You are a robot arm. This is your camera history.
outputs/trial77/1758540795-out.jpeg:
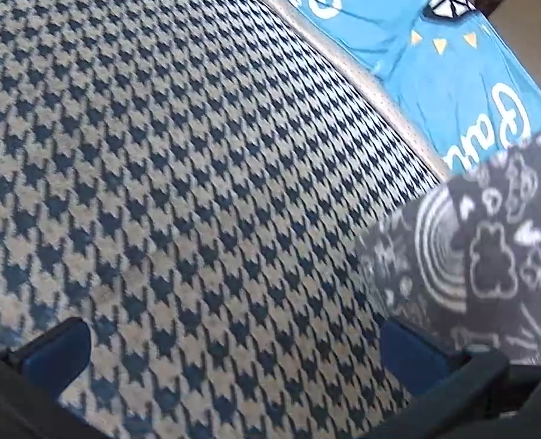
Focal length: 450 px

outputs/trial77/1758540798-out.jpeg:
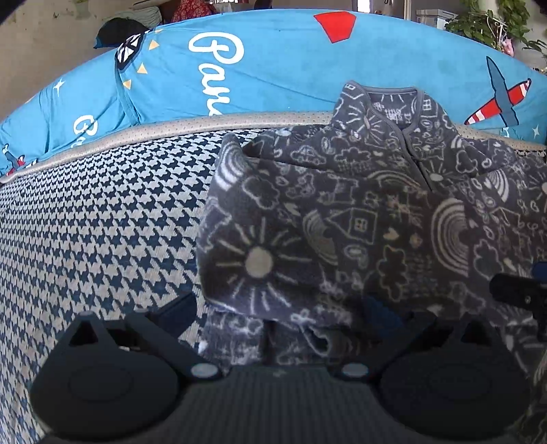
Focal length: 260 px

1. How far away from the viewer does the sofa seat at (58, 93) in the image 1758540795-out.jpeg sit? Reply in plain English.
26.6 centimetres from the camera.
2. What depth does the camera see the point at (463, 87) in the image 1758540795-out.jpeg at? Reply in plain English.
Somewhere near 51.1 centimetres.
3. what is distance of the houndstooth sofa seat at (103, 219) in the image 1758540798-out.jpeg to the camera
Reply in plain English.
I'd say 23.4 centimetres.
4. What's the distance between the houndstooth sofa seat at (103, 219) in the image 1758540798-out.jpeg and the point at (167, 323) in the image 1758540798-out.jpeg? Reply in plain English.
Around 20.9 centimetres.
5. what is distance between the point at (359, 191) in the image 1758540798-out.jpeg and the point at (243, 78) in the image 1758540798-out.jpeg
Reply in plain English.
It comes to 24.5 centimetres.
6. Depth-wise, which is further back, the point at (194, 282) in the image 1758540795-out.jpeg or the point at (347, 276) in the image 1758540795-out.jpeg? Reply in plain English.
The point at (347, 276) in the image 1758540795-out.jpeg is farther.
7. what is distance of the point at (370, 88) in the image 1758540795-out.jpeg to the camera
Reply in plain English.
52.5 centimetres from the camera.
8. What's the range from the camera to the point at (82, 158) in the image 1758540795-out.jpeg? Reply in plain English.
The point at (82, 158) in the image 1758540795-out.jpeg sits about 25.3 centimetres away.
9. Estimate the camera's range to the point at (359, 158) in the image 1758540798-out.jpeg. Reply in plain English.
The camera is 24.2 centimetres from the point at (359, 158) in the image 1758540798-out.jpeg.
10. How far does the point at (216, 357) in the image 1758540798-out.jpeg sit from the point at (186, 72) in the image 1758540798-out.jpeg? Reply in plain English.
About 36.7 centimetres apart.
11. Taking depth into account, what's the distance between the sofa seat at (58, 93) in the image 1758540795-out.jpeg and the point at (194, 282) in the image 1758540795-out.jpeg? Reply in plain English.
roughly 15.6 centimetres
